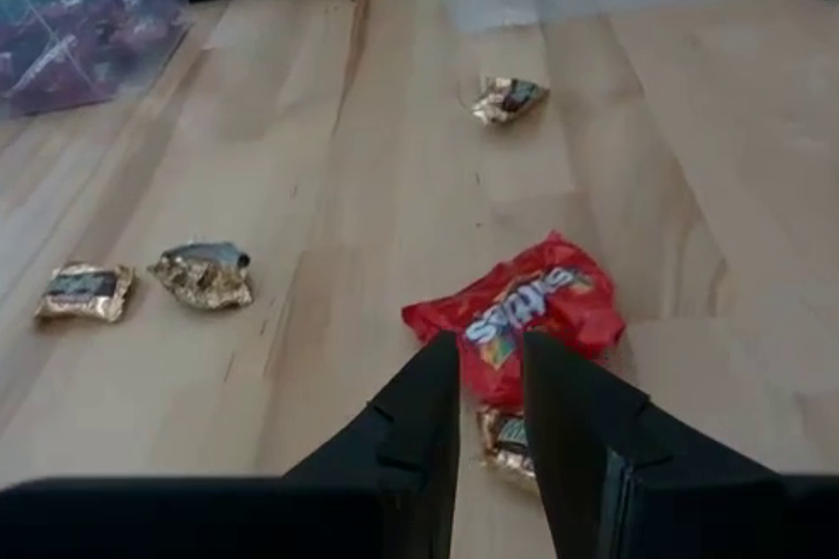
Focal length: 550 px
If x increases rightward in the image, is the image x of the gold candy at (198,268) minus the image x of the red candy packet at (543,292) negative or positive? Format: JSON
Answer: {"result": "negative"}
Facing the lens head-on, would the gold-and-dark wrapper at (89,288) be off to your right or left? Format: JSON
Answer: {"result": "right"}
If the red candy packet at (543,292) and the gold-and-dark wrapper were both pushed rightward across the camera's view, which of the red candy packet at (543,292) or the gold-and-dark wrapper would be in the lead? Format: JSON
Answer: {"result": "the red candy packet"}
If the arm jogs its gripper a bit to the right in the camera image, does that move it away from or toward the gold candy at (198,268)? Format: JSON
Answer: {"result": "away from"}
